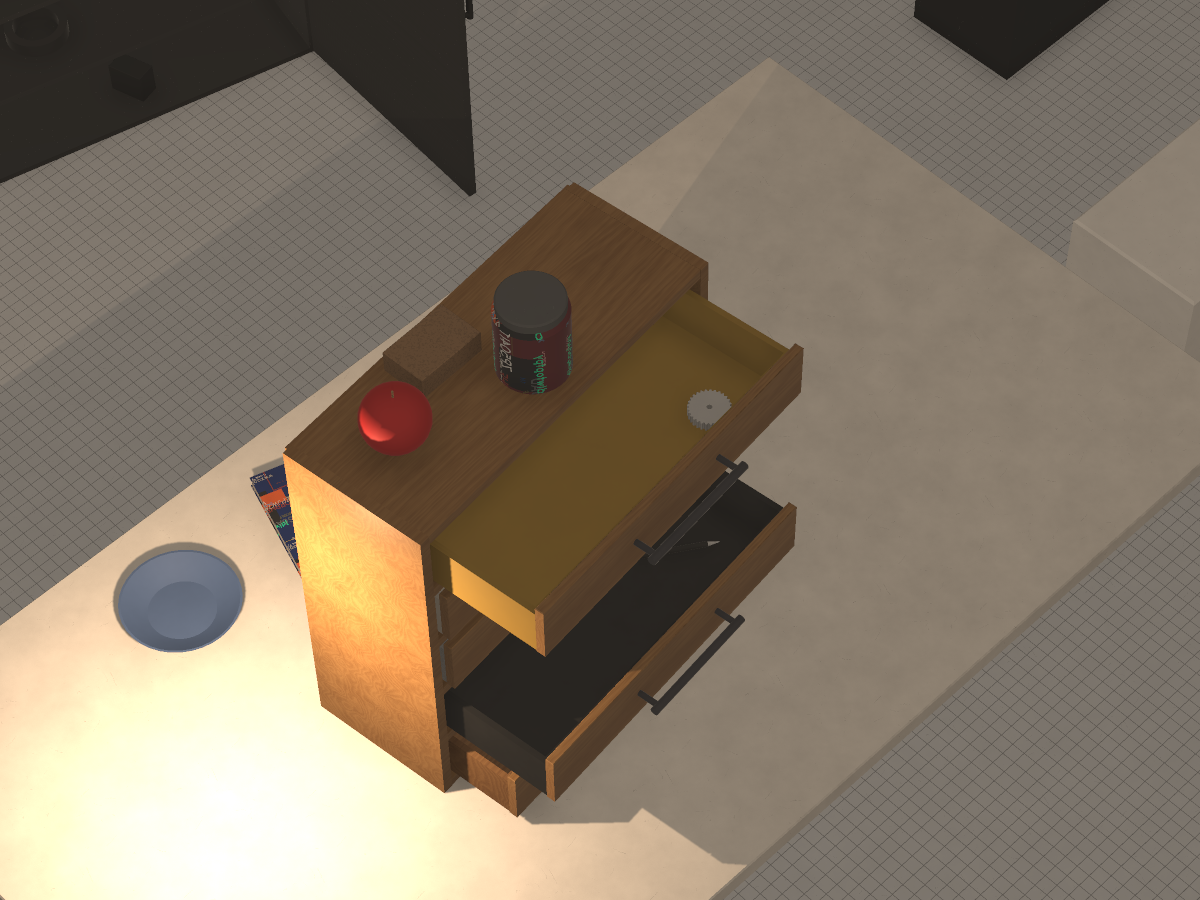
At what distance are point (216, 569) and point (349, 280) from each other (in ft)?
3.97

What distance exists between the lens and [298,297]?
5110 millimetres

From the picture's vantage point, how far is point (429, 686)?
3638mm

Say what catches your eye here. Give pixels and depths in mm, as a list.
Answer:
- plate (180, 601): 3988 mm

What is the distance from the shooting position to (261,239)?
5185 mm

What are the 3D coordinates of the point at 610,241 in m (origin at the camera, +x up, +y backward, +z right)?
(0.242, -3.662, 0.012)

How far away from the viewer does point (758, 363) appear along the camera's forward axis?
3.65 m

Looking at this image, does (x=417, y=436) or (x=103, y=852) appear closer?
(x=417, y=436)

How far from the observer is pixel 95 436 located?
16.222 feet

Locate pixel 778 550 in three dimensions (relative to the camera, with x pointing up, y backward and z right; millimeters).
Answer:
(-122, -3853, 218)

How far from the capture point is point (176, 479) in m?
4.89

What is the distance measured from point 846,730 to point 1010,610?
277 millimetres

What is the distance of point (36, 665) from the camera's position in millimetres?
3938

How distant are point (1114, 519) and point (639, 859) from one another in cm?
78.7

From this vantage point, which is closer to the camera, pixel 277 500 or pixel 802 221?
pixel 277 500

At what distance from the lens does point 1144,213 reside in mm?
4847

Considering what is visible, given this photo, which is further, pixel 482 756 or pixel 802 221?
pixel 802 221

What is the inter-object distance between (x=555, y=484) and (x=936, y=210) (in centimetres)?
102.0
